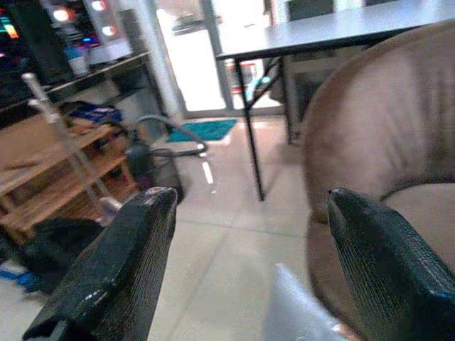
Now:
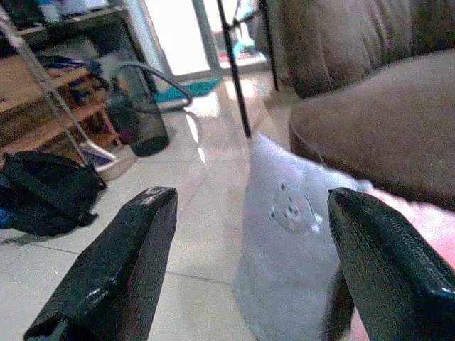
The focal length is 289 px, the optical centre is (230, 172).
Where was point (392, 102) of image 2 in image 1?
hidden
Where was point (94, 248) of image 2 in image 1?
on the gripper
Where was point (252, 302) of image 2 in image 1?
out of view
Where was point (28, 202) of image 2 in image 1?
[53, 269]
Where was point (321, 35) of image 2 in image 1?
[341, 183]
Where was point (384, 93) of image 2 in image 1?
hidden
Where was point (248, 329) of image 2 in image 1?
out of view
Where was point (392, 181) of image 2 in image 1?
out of view
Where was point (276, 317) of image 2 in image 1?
out of view
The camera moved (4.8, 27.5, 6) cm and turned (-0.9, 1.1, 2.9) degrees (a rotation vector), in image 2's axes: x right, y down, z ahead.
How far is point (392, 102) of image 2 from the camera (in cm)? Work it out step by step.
Same point in image 1: hidden, so can't triangulate
Depth by eye ~ 47.9 cm
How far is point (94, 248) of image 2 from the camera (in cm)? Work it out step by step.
Same point in image 1: it moves with the camera, so can't triangulate
Depth by eye ~ 6.6 cm
